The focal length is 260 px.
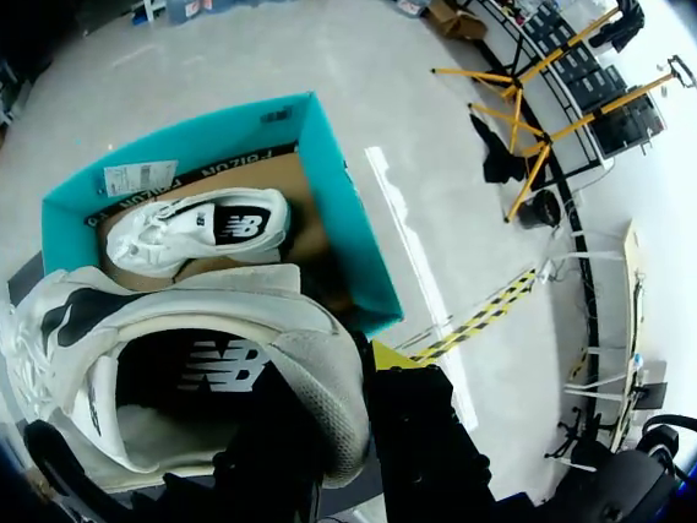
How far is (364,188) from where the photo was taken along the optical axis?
131.7 cm

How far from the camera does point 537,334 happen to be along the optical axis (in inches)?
62.19

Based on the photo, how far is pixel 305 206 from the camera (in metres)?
0.392

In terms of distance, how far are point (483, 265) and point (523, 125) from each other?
3.613ft

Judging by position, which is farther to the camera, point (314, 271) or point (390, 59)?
point (390, 59)

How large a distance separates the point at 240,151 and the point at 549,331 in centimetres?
237.2

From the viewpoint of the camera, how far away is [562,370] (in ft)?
5.461

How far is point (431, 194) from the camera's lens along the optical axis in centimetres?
142.8

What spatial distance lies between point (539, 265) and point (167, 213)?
2231mm

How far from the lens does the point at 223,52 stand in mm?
1152

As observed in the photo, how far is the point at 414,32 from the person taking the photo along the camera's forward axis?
161.4cm

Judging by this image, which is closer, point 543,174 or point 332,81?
point 332,81

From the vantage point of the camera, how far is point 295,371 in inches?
2.71

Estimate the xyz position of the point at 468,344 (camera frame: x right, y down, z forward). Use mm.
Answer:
(716, 508, 1385)

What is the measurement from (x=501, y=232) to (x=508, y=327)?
66.4 cm

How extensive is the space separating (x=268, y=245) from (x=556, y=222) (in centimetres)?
191.1

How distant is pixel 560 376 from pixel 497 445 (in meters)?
0.936

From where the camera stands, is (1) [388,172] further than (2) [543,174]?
No

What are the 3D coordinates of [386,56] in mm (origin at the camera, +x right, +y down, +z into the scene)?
(274, -1516, 1474)

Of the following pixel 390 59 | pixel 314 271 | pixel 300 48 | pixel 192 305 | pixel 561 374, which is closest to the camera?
pixel 192 305

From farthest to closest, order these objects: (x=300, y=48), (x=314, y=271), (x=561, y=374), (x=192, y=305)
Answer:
(x=561, y=374)
(x=300, y=48)
(x=314, y=271)
(x=192, y=305)

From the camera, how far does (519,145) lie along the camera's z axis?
173.0cm

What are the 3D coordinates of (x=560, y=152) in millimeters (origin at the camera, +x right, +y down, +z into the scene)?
(2036, -1023, 1702)
